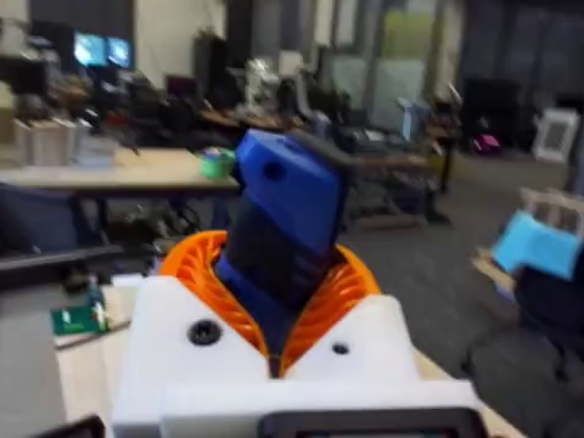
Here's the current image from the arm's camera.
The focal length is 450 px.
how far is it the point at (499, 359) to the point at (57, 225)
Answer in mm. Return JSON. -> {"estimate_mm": 2312}
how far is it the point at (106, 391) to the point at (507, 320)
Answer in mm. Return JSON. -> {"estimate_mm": 2947}
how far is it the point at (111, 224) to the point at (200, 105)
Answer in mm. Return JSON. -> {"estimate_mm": 2621}
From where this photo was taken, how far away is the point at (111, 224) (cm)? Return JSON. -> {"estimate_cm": 282.0}
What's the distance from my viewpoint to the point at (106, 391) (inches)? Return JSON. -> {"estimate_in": 24.6}
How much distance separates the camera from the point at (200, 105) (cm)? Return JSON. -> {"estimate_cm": 506.5}
